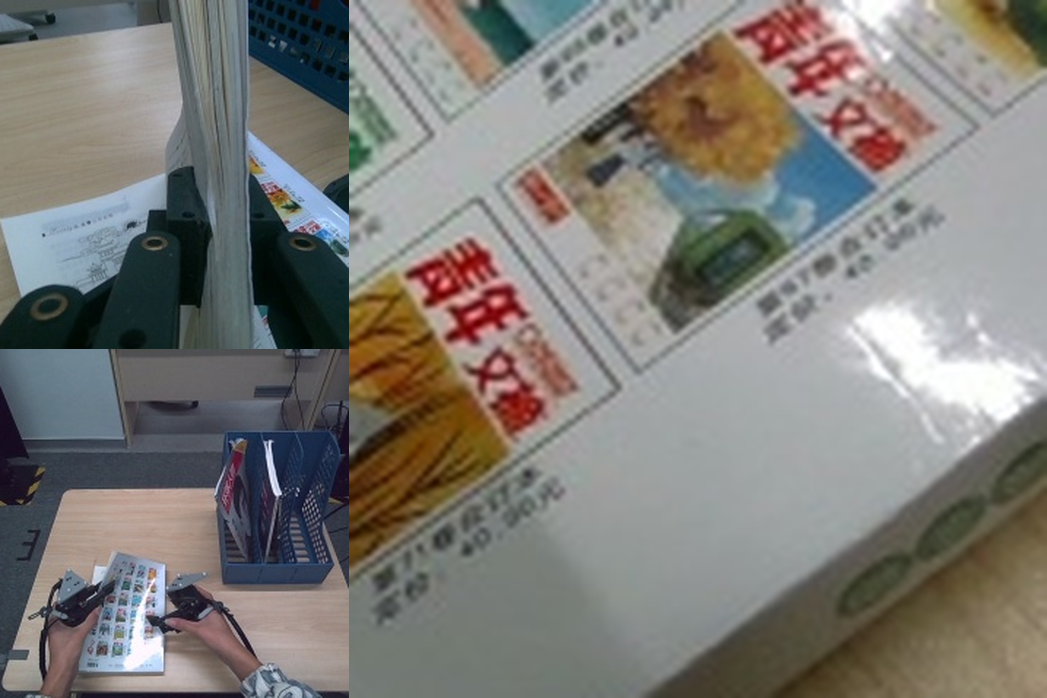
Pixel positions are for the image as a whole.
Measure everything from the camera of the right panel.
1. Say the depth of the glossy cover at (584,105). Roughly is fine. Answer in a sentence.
The distance between the camera and the glossy cover at (584,105) comes out to 0.10 meters.
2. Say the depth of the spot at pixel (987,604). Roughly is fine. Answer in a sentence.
The distance between the camera and the spot at pixel (987,604) comes out to 0.11 meters.
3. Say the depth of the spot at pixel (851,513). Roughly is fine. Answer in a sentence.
The distance between the camera and the spot at pixel (851,513) comes out to 0.10 meters.
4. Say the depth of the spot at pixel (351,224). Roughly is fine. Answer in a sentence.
The distance between the camera and the spot at pixel (351,224) comes out to 0.11 meters.
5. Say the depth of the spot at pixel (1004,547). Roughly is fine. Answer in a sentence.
The distance between the camera and the spot at pixel (1004,547) comes out to 0.11 meters.
